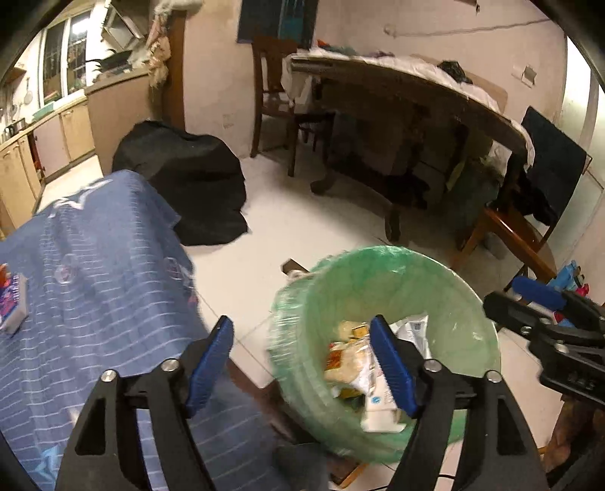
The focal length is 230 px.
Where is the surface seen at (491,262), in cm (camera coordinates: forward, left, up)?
(107.0, -115.4, -2.4)

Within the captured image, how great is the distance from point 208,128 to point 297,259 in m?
1.042

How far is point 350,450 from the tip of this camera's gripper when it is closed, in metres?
0.135

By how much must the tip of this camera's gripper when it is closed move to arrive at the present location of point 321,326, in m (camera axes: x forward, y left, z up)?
(0.141, -0.023, -0.047)

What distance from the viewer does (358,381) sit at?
218mm

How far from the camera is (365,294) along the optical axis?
1.037ft

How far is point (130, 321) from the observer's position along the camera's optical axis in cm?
14.9

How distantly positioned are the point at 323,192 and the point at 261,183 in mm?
368

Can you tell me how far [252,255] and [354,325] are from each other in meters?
0.651

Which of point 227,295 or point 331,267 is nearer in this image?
point 331,267

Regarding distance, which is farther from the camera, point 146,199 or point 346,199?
point 346,199

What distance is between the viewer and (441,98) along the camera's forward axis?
39.5cm

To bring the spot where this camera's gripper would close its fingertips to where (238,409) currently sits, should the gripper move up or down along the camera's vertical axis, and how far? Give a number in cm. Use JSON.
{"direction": "down", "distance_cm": 7.2}

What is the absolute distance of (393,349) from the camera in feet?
0.267

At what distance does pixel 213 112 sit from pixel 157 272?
140.2 centimetres

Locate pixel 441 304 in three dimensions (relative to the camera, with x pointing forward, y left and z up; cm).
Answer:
(27.6, -19.2, -6.3)

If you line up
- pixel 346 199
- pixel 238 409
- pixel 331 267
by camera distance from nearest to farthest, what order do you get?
1. pixel 238 409
2. pixel 331 267
3. pixel 346 199

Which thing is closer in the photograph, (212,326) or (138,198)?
(138,198)

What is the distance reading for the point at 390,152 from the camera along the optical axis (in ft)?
3.198

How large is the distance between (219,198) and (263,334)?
2.241ft

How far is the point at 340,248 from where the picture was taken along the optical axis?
38.75 inches

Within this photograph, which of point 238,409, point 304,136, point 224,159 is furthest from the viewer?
point 304,136

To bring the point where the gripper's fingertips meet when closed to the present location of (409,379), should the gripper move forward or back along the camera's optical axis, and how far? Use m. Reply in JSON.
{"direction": "back", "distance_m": 0.066}

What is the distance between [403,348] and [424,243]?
1.156 m

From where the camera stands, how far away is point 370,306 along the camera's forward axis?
1.077 feet

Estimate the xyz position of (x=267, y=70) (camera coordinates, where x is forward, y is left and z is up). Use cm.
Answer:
(117.5, 23.2, 126.6)

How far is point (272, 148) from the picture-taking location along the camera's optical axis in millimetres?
1689
